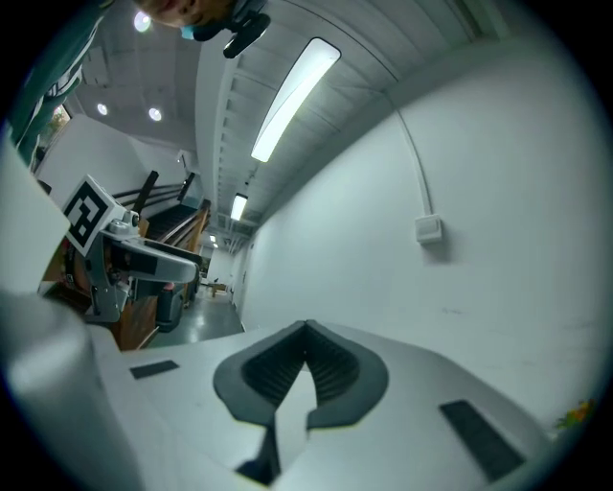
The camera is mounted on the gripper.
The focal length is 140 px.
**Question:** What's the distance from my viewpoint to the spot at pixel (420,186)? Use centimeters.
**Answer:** 47.6 centimeters

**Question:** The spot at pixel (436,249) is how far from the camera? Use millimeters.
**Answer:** 393 millimeters

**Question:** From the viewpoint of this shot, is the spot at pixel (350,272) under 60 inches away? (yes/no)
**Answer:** yes

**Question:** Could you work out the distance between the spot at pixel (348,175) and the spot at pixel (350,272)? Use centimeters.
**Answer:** 67.1 centimeters

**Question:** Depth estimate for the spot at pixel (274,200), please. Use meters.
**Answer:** 2.754 meters

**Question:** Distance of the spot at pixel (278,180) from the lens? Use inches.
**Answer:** 85.9 inches

